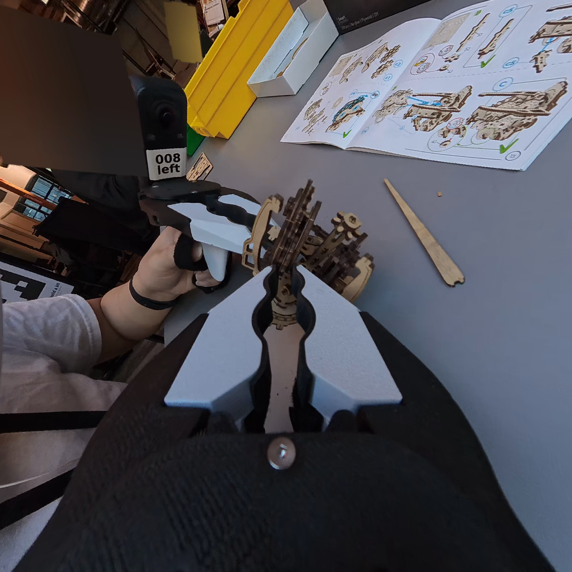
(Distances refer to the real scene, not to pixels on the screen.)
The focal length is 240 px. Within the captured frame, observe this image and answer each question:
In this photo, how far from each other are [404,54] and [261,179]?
0.20m

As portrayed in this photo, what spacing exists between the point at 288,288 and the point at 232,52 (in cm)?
56.0

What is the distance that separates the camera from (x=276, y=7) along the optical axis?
0.46 meters

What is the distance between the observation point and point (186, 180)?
254 millimetres

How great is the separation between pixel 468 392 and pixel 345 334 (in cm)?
7.6

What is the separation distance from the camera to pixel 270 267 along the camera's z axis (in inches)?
5.00

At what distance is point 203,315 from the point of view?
94 mm

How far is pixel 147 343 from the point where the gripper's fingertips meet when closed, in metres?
2.46

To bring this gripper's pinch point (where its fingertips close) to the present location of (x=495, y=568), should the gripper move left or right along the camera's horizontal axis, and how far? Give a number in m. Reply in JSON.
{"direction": "right", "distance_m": 0.034}

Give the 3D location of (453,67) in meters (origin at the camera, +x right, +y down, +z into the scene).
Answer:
(0.134, -0.174, 0.192)

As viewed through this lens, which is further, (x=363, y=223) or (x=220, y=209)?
(x=220, y=209)

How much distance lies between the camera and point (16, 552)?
0.16 meters

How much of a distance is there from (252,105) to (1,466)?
2.151 feet

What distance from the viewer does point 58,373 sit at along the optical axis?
11.10 inches

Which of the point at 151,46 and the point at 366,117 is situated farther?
the point at 151,46

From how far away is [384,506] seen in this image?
43 mm

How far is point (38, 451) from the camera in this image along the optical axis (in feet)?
0.69

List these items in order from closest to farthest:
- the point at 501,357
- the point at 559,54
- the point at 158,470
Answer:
the point at 158,470 → the point at 501,357 → the point at 559,54

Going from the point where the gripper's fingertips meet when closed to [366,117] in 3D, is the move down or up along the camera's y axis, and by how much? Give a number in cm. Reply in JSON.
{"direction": "up", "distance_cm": 15.7}

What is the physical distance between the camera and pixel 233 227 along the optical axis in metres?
0.17

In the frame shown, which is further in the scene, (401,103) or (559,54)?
(401,103)

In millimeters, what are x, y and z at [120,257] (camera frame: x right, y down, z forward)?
(-1836, -315, 2657)

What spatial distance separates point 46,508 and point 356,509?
273mm

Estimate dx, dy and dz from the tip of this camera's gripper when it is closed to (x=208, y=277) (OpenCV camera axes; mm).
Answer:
(-82, 4, 106)

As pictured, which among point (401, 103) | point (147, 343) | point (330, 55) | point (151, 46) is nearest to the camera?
point (401, 103)

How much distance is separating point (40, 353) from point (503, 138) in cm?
48.7

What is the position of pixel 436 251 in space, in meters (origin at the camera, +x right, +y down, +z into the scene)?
(0.090, -0.020, 0.143)
